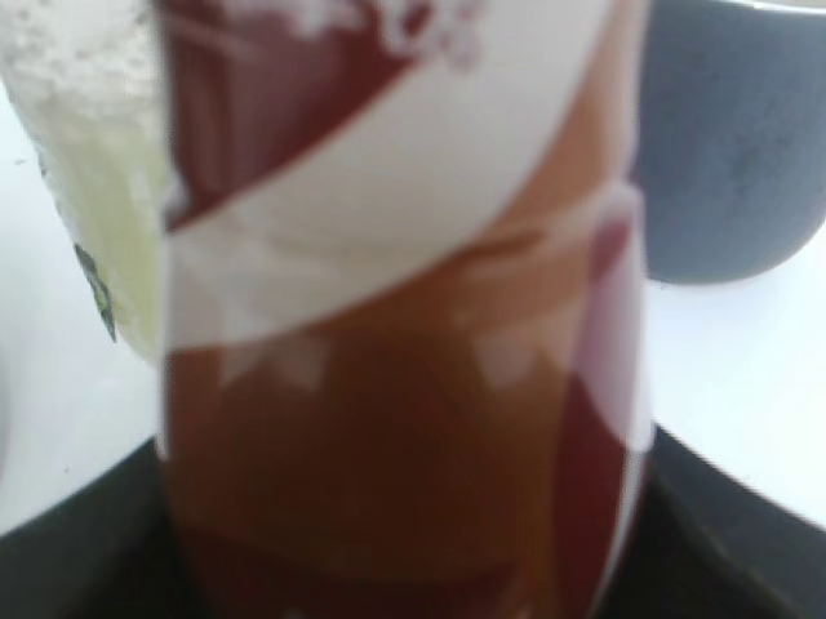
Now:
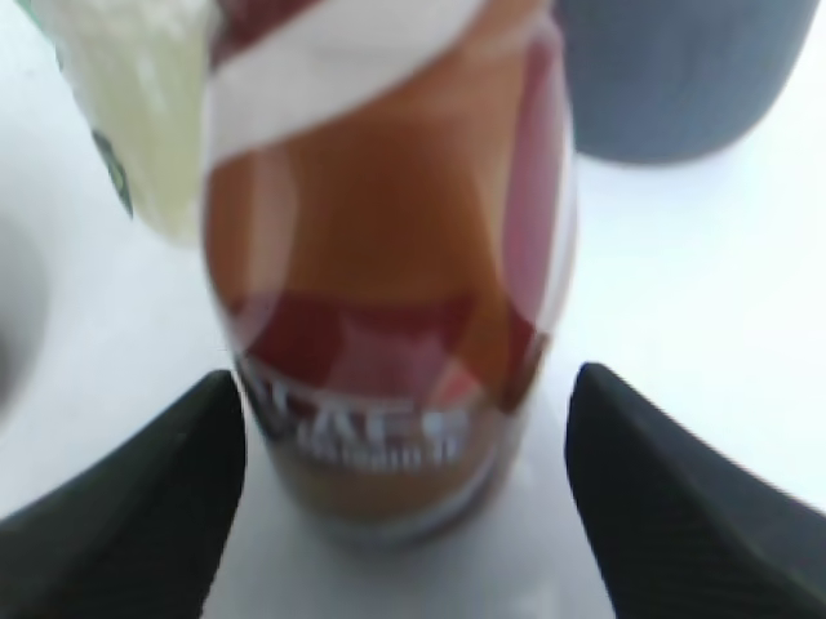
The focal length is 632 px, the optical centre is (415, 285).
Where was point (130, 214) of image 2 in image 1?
[113, 337]
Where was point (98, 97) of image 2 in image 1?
[82, 213]
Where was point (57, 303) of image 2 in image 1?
[17, 440]
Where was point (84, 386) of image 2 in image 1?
hidden
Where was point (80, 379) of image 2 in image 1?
hidden
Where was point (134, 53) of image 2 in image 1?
[128, 166]
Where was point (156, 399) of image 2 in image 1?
hidden
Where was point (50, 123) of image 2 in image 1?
[34, 220]
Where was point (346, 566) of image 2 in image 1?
out of view
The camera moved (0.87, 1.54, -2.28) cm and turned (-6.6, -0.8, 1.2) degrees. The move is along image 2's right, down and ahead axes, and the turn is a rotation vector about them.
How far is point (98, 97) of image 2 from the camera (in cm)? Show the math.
In image 1: (82, 213)
Lens distortion: small
Without the rotation = (82, 213) rotated by (6.6, 0.8, -1.2) degrees = (85, 146)
Disparity in y = 146 - 97 = 49 px
Pixels from centre = 146 - 285 = -139 px
Depth = (focal length * move down - pixels from centre * move ahead) / disparity = (632 * 1.54 - (-139) * (-2.28)) / 49 = (973.28 - 316.92) / 49 = 656.36 / 49 = 13.4 cm
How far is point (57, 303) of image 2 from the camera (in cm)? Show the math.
In image 1: (17, 440)
Lens distortion: small
Without the rotation = (17, 440) rotated by (6.6, 0.8, -1.2) degrees = (40, 372)
Disparity in y = 372 - 303 = 69 px
Pixels from centre = 372 - 285 = 87 px
Depth = (focal length * move down - pixels from centre * move ahead) / disparity = (632 * 1.54 - 87 * (-2.28)) / 69 = (973.28 - (-198.36)) / 69 = 1171.64 / 69 = 17.0 cm
